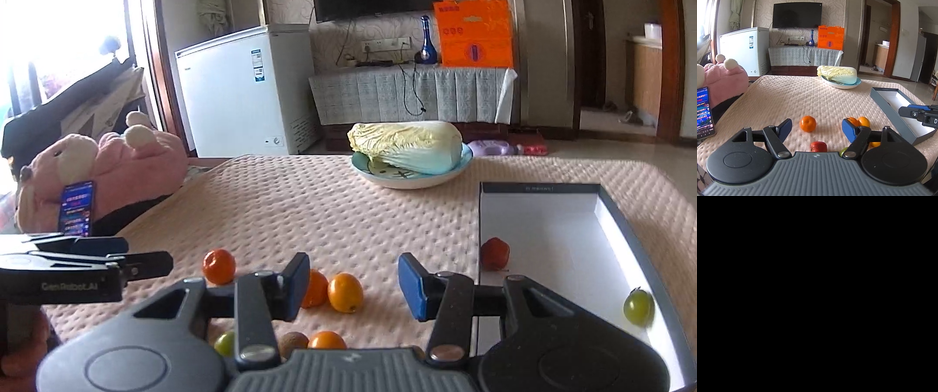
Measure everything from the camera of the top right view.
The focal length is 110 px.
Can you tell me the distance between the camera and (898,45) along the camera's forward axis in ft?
6.489

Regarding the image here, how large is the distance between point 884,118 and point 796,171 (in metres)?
0.369

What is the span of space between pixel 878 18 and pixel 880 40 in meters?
0.775

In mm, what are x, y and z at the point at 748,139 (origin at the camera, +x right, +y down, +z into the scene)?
(-52, 34, 69)

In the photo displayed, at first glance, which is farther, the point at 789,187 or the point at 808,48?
the point at 808,48

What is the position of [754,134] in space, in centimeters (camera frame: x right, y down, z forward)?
(-5.6, 3.5, 8.4)

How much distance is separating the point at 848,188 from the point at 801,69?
6.154ft

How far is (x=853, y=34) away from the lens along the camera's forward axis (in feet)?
6.264

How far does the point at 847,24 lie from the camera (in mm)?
1821

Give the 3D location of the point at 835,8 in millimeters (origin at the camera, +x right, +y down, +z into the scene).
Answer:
(353, -1661, 1680)

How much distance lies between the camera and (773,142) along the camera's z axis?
72 mm

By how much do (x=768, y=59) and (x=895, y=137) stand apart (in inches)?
86.60

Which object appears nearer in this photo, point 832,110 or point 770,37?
point 832,110

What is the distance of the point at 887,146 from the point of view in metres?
0.058

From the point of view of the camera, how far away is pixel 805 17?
1.703m

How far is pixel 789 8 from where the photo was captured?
159.3 centimetres

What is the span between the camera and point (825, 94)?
1.470 feet

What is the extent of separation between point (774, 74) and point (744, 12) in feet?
5.348

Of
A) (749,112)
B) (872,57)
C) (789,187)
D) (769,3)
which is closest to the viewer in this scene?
(789,187)

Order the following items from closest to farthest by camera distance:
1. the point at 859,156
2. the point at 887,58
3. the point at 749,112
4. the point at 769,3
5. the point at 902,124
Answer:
the point at 859,156
the point at 902,124
the point at 749,112
the point at 769,3
the point at 887,58

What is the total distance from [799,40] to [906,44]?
2.577m

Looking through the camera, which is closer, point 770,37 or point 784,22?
point 784,22

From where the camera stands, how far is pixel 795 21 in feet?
5.682
